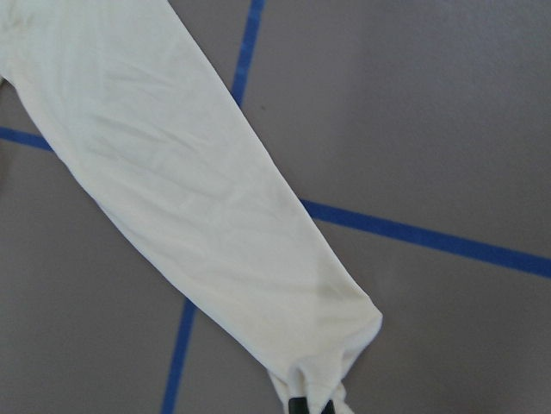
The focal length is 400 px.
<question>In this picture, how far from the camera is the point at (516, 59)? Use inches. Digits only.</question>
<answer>9</answer>
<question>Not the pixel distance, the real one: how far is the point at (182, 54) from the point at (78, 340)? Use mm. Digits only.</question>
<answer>225</answer>
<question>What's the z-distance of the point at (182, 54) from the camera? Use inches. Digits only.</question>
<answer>11</answer>
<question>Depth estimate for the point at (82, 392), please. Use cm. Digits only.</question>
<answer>30</answer>
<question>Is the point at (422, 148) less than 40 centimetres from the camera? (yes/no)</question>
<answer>yes</answer>
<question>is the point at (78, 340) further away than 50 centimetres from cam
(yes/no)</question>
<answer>no</answer>
